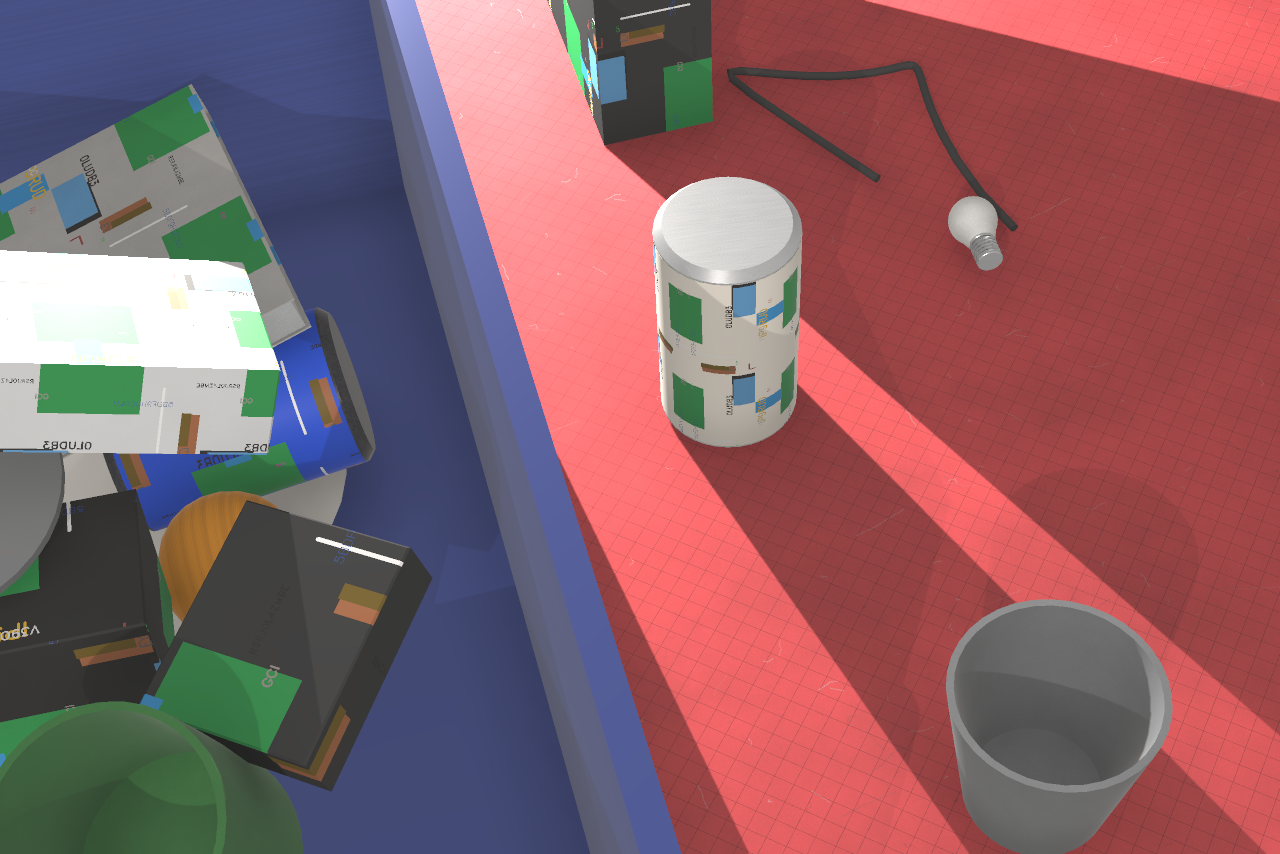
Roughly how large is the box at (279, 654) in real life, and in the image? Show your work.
Actual size ≈ 8.8 cm
Edges: (234, 751), (340, 527)
Apparent size = √((340 − 234)² + (751 − 527)²) = 248 px
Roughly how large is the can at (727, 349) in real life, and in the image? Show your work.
Actual size ≈ 13.1 cm
Edges: (727, 177), (727, 446)
Apparent size = 446 − 177 = 269 px
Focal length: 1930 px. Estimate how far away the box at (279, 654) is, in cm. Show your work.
Depth = focal length × actual size / apparent size = 1930 × 8.8 / 248 = 68.5 cm
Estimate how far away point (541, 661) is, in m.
0.81
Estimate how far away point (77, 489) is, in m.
0.92
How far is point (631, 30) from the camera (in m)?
1.00
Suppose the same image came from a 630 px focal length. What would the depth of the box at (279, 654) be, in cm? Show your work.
Depth = focal length × actual size / apparent size = 630 × 8.8 / 248 = 22.4 cm
